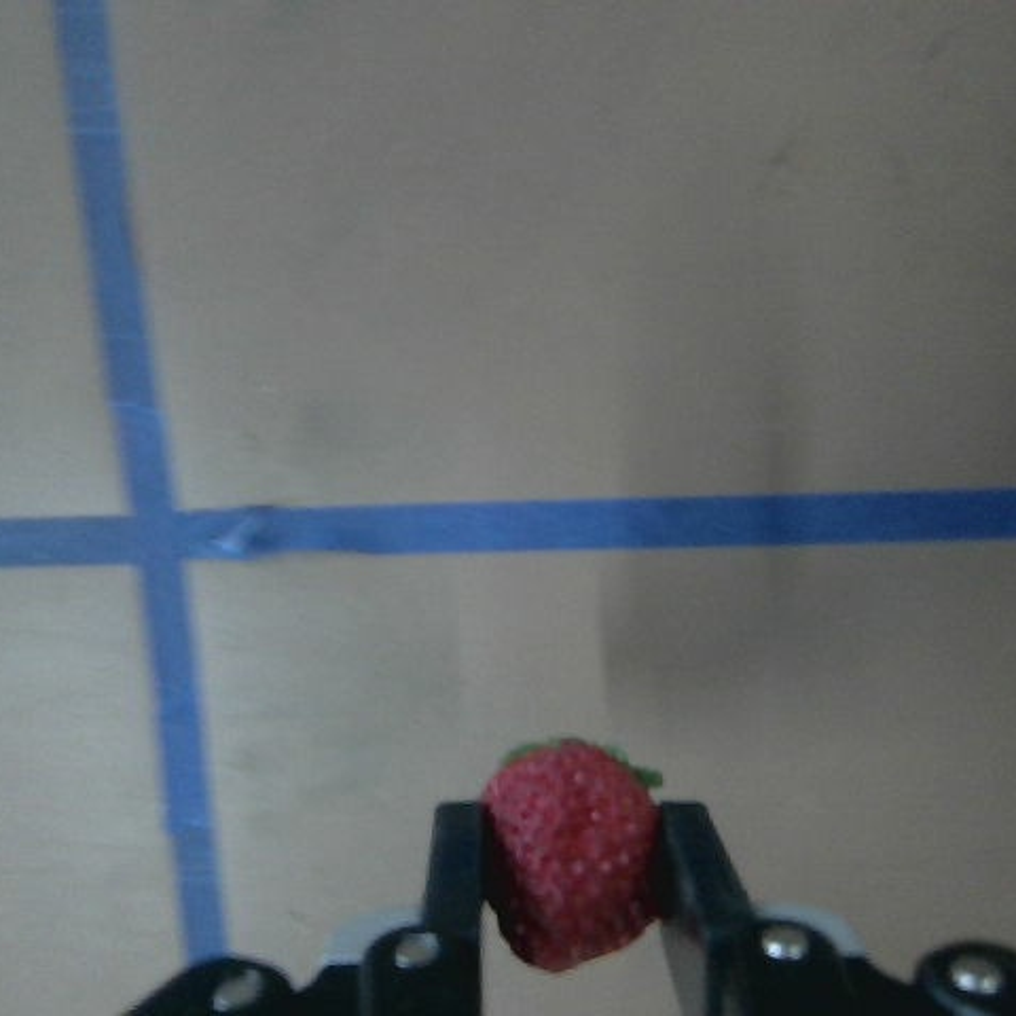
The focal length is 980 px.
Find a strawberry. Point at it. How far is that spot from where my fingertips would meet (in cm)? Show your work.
Where the fingertips would meet: at (570, 865), depth ≈ 16.0 cm
Strawberry: at (570, 813), depth ≈ 14.4 cm
Forward = object depth − fingertip depth = 14.4 − 16.0 = -1.6 cm
Right of the fingertips ≈ -0.1 cm
Down from the fingertips ≈ -1.3 cm
Total distance = √(forward² + right² + down²) = √((-1.6)² + (-0.1)² + (-1.3)²) = 2.1 cm
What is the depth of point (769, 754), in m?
0.196
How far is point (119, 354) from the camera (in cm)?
18.7
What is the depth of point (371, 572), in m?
0.193
